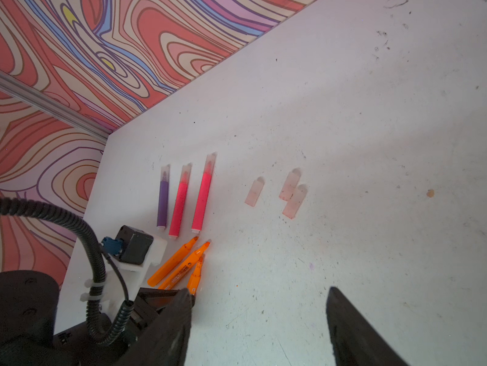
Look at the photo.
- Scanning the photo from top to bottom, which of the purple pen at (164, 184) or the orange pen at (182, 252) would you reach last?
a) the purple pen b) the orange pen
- b
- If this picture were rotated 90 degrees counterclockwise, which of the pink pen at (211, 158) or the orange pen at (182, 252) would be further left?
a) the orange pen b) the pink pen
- b
